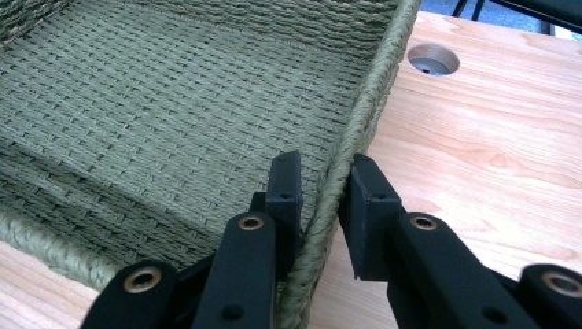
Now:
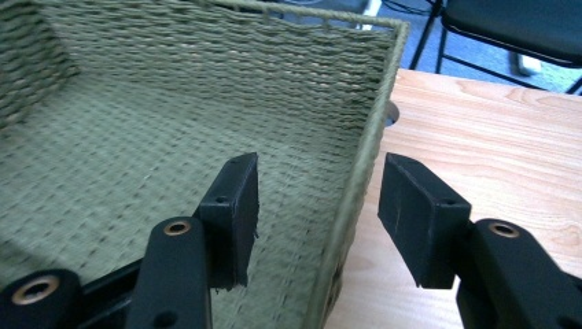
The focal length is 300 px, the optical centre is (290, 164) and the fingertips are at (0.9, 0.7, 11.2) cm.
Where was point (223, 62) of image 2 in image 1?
out of view
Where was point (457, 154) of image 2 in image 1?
[526, 106]
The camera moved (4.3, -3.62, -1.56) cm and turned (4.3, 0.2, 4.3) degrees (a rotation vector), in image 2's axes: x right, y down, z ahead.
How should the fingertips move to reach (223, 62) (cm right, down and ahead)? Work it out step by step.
Same point in image 1: out of view, so can't triangulate
Depth by eye ≈ 28.7 cm
Right of the camera = (x − centre x) × depth / focal length = (223 − 290) × 28.7 / 300 = -6.4 cm
Down from the camera = (y − centre y) × depth / focal length = (62 − 164) × 28.7 / 300 = -9.8 cm
Offset = (right, down, depth) − fingertips = (-6.4, -9.8, 28.7) − (0.9, 0.7, 11.2) = (-7.3, -10.5, 17.5) cm
Between the fingers? no
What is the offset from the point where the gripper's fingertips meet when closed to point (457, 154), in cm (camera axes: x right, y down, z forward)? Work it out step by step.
Same point in image 1: (526, 106)
Lens distortion: small
Corrected for the turn = (526, 106) rotated by (-4.3, -0.2, -4.3) degrees = (517, 112)
Shift in x = 517 − 457 = 60 px
Pixels from centre = 517 − 290 = 227 px
Depth = (focal length × move right − pixels from centre × move ahead) / shift = (300 × 4.3 − 227 × (-1.56)) / 60 = (1290 − (-354.12)) / 60 = 1644.12 / 60 = 27.4 cm
Right of the camera ≈ 15.5 cm
Down from the camera ≈ -0.9 cm
Offset = (right, down, depth) − fingertips = (15.5, -0.9, 27.4) − (0.9, 0.7, 11.2) = (14.6, -1.6, 16.2) cm
Between the fingers? no
